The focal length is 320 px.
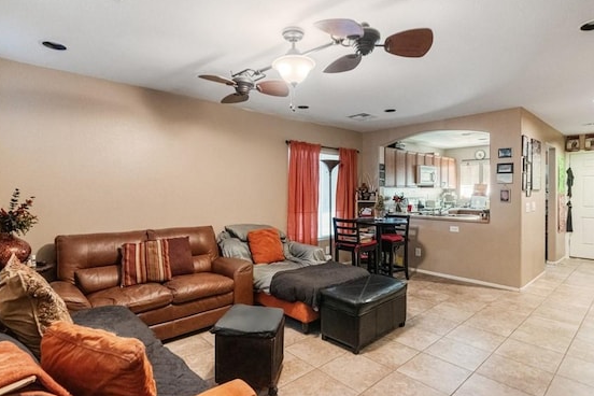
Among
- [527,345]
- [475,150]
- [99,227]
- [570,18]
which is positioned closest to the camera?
[570,18]

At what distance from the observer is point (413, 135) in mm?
5546

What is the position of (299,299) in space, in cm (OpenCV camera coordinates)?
(3, 99, 313)

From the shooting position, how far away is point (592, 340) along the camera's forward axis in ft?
9.59

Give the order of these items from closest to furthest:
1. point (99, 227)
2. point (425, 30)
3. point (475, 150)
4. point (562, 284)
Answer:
point (425, 30) → point (99, 227) → point (562, 284) → point (475, 150)

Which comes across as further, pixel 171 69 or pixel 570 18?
pixel 171 69

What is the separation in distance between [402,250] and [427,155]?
2744mm

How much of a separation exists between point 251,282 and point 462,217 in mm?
3430

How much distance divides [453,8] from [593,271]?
579 cm

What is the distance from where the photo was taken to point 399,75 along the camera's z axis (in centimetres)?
319

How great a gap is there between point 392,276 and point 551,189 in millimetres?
3648

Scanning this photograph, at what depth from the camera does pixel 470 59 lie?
2.78m

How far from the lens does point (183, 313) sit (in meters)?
3.01

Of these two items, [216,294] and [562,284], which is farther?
[562,284]

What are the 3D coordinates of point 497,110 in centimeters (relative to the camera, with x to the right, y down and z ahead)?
(279, -121, 447)

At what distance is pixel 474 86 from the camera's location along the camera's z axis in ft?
11.4

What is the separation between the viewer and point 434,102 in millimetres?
4123

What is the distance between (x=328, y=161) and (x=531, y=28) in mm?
3518

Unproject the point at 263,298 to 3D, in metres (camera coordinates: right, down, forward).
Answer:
(-0.37, 1.12, 3.58)

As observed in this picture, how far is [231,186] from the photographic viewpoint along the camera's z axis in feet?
14.6

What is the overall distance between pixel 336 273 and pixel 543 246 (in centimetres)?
418

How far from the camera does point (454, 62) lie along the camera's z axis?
2849 mm

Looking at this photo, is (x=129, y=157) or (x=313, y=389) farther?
(x=129, y=157)
